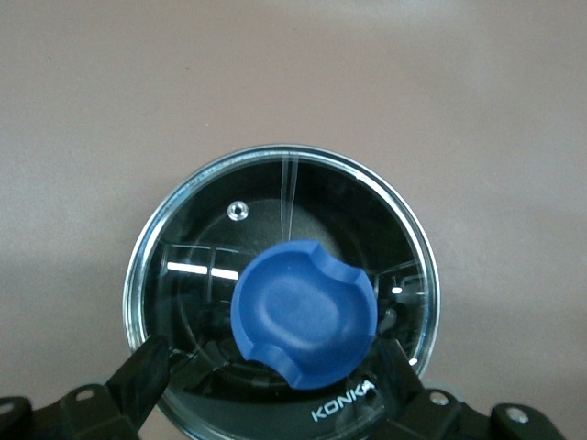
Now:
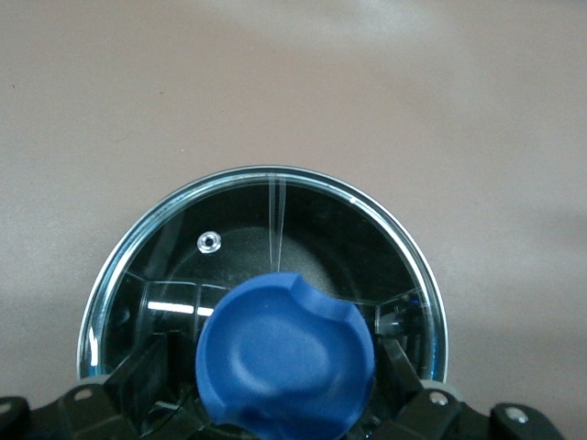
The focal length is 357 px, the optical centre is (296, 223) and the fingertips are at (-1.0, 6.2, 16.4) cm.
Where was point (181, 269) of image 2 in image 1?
[205, 236]
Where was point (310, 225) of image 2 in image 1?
[326, 200]
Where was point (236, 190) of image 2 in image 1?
[261, 165]
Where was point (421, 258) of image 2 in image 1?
[422, 235]
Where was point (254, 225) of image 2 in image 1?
[272, 197]
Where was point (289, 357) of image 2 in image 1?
[306, 311]
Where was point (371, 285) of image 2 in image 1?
[377, 255]
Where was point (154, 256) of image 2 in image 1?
[185, 223]
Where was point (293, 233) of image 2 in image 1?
[309, 206]
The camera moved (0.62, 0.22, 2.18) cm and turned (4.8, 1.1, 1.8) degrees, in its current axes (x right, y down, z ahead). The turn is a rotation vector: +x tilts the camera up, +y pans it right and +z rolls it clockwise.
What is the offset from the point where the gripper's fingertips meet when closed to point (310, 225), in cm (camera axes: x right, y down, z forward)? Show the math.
In image 1: (326, 200)
Lens distortion: small
Corrected for the turn = (326, 200) rotated by (-4.8, -1.1, -1.8) degrees = (319, 229)
Shift in x = 319 - 310 = 9 px, too small to triangulate
Estimated depth ≈ 22.7 cm
Right of the camera = (x - centre x) × depth / focal length = (310 - 296) × 22.7 / 357 = 0.9 cm
Down from the camera = (y - centre y) × depth / focal length = (225 - 223) × 22.7 / 357 = 0.1 cm
Offset = (right, down, depth) - fingertips = (0.9, 0.1, 22.7) - (-1.0, 6.2, 16.4) = (1.9, -6.1, 6.3) cm
Between the fingers? no
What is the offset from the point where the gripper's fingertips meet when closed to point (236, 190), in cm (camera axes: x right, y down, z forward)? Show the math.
In image 1: (261, 165)
Lens distortion: small
Corrected for the turn = (261, 165) rotated by (-4.8, -1.1, -1.8) degrees = (253, 196)
Shift in x = 253 - 236 = 17 px
Pixels from centre = 253 - 296 = -43 px
Depth = (focal length × move right - pixels from centre × move ahead) / shift = (357 × 0.62 - (-43) × 2.18) / 17 = (221.34 - (-93.74)) / 17 = 315.08 / 17 = 18.5 cm
Right of the camera = (x - centre x) × depth / focal length = (236 - 296) × 18.5 / 357 = -3.1 cm
Down from the camera = (y - centre y) × depth / focal length = (190 - 223) × 18.5 / 357 = -1.7 cm
Offset = (right, down, depth) - fingertips = (-3.1, -1.7, 18.5) - (-1.0, 6.2, 16.4) = (-2.1, -7.9, 2.1) cm
Between the fingers? no
